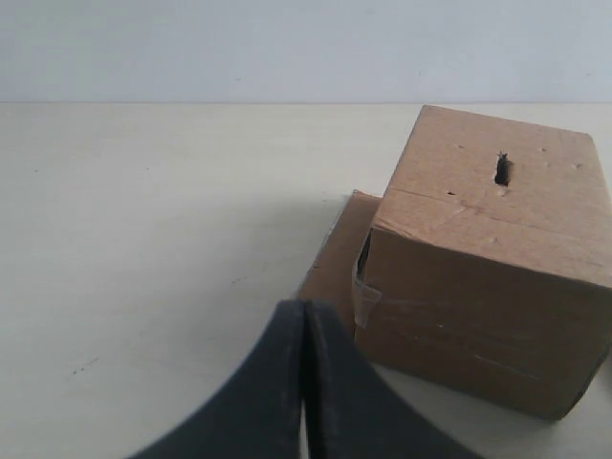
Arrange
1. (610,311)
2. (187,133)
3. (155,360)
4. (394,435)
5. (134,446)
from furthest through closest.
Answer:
(187,133) > (155,360) > (134,446) > (610,311) > (394,435)

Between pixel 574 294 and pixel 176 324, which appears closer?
pixel 574 294

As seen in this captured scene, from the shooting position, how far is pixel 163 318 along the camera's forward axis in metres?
0.34

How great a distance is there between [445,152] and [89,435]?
0.28 meters

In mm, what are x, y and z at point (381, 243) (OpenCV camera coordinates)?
(41, 19, 252)

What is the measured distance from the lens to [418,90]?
68.1 cm

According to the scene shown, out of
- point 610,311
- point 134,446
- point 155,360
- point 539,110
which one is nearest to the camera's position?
point 610,311

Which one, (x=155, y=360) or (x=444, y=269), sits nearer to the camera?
(x=444, y=269)

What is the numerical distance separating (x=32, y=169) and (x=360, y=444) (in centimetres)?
53.6

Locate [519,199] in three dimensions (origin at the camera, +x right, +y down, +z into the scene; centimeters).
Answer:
(13.0, -0.5, 28.6)

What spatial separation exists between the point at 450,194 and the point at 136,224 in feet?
0.93

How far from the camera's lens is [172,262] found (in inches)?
15.35

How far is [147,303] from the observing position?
35.2 cm

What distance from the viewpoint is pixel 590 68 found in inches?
26.73

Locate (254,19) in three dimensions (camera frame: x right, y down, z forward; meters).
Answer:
(-0.063, -0.240, 0.601)

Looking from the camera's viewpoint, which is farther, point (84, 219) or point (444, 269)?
point (84, 219)

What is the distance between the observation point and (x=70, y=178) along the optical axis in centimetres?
49.1

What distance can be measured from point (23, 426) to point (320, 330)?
10.21 inches

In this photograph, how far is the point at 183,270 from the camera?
0.38 metres

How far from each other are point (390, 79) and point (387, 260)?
0.47 m

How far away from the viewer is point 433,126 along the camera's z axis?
367 millimetres

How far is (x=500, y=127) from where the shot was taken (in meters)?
0.37

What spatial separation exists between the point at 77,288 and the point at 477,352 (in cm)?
28.8
